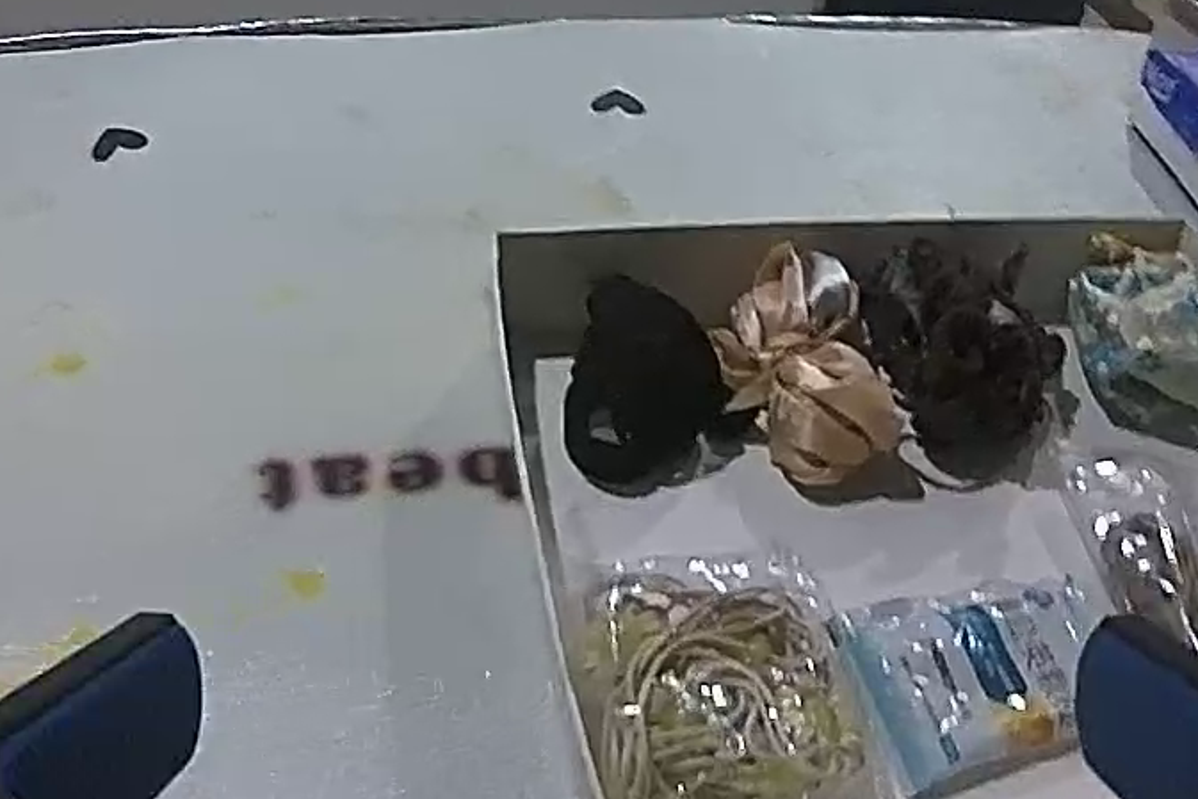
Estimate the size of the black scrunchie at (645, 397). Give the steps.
Real size ≈ 7.0 cm
Edges: (623, 490), (671, 298)
Size in pixels = sqrt((671 - 623)^2 + (490 - 298)^2) = 198 px
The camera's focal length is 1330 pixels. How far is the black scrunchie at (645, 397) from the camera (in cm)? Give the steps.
Depth = focal length * real size / size in pixels = 1330 * 7.0 / 198 = 47.0 cm
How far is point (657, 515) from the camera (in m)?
0.462
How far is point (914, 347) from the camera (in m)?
0.498
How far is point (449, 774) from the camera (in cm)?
37.3
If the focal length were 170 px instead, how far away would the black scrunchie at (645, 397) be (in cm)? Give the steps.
Depth = focal length * real size / size in pixels = 170 * 7.0 / 198 = 6.0 cm
